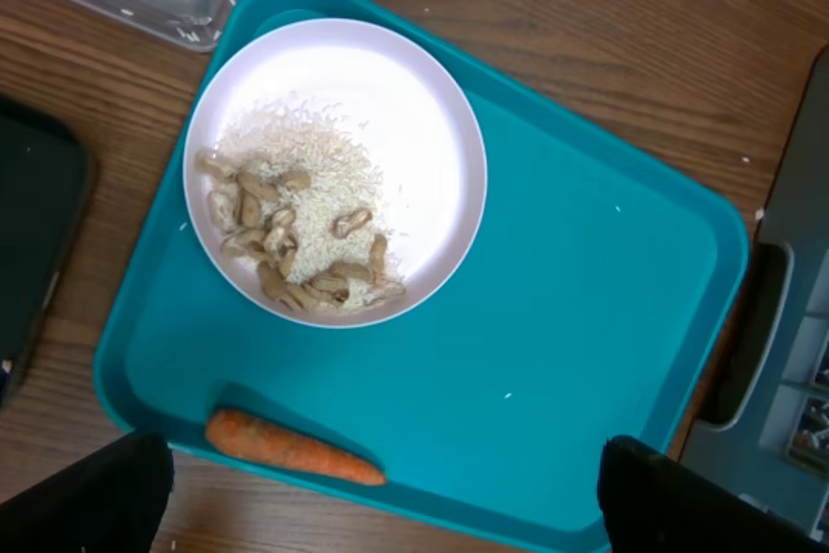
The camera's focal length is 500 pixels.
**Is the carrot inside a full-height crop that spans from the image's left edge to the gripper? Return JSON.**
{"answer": "yes"}

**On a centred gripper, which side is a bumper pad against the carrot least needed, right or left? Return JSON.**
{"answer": "right"}

